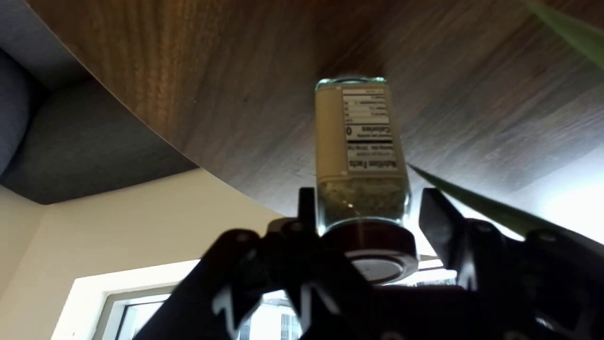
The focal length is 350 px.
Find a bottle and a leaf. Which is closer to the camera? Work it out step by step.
Bottle: at (364, 197), depth ≈ 14.9 cm
Leaf: at (583, 36), depth ≈ 17.2 cm
Depths: 14.9 < 17.2
Answer: bottle
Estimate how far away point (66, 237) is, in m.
1.11
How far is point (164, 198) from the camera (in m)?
1.05
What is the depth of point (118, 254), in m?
1.00
